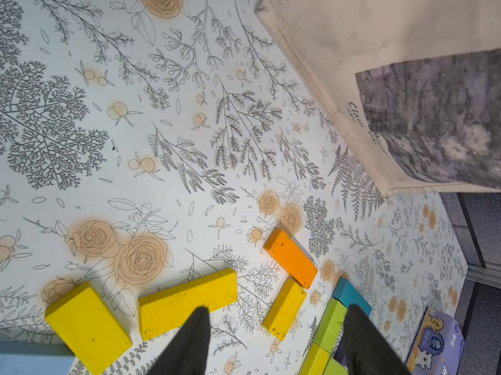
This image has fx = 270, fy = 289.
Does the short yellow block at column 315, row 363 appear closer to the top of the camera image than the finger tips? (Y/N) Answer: N.
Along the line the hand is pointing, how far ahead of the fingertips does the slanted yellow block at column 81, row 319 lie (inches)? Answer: 2.5 inches.
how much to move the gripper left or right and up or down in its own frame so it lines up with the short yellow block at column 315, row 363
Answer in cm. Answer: Right 5.6 centimeters / down 28.8 centimeters.
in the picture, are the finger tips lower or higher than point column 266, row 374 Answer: Higher.
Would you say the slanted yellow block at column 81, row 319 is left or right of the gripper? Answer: Left.
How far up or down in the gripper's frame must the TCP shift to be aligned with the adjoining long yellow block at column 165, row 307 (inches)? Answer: Down 4.6 inches.
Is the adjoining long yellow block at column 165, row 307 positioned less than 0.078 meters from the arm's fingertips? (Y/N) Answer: N.
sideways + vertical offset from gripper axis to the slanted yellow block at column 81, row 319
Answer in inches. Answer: Left 5.5 inches / down 3.6 inches.
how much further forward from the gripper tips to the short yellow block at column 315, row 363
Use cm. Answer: 14.2 centimeters.
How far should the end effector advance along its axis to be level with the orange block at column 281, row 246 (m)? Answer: 0.177 meters.
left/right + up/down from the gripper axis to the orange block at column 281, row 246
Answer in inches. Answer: Right 0.4 inches / down 5.1 inches.
